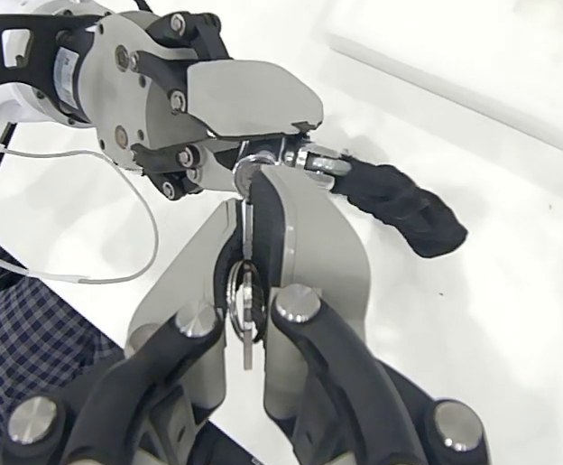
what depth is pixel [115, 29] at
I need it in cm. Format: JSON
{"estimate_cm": 19.5}

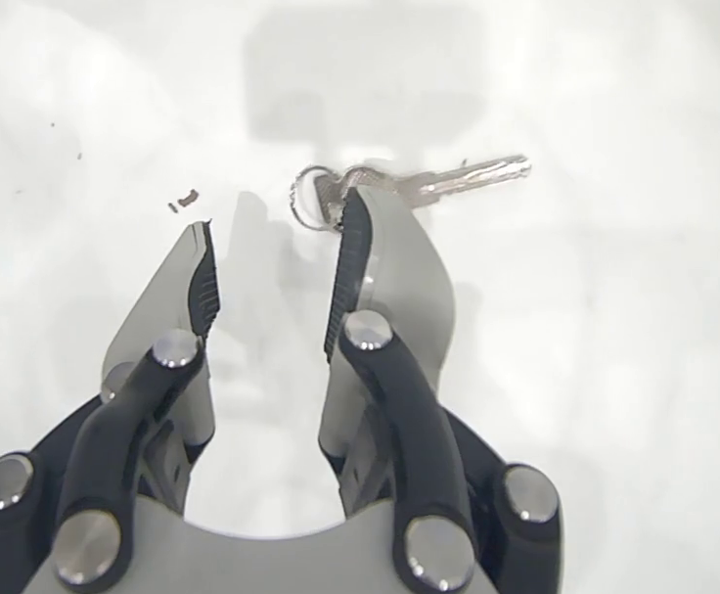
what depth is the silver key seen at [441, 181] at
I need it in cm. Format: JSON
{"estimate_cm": 15.3}

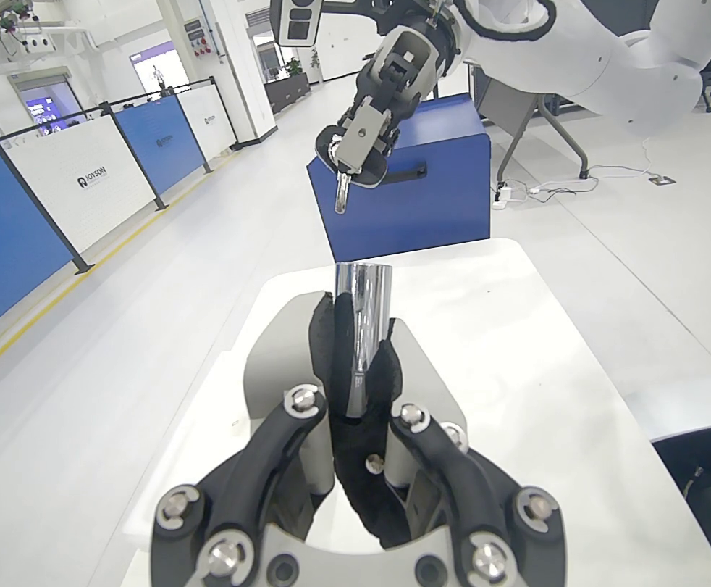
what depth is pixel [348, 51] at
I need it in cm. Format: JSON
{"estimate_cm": 672.5}

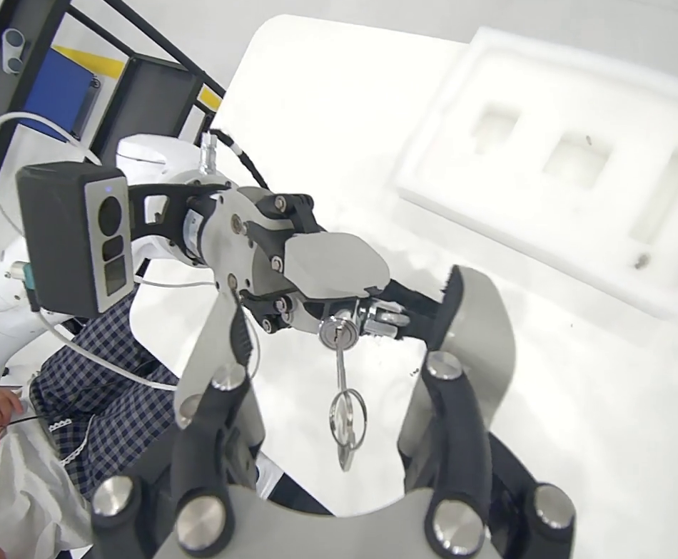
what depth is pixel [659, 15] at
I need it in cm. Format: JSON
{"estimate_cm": 84.9}

